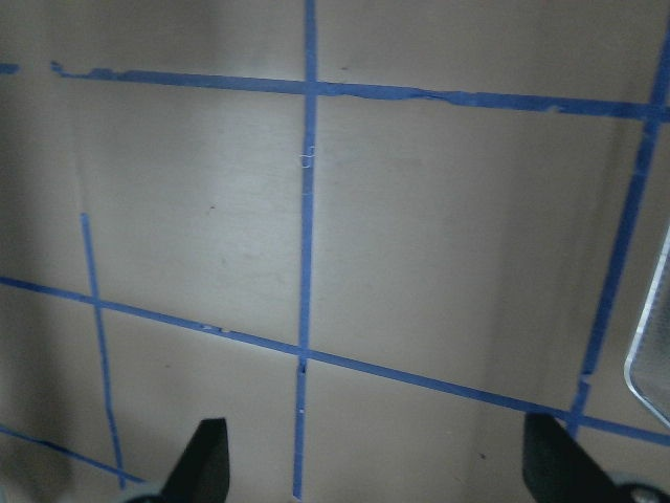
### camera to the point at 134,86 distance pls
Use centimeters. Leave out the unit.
42.4

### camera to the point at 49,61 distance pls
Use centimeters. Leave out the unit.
44.5

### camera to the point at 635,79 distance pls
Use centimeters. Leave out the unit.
30.5

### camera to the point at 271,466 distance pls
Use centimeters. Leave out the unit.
51.7

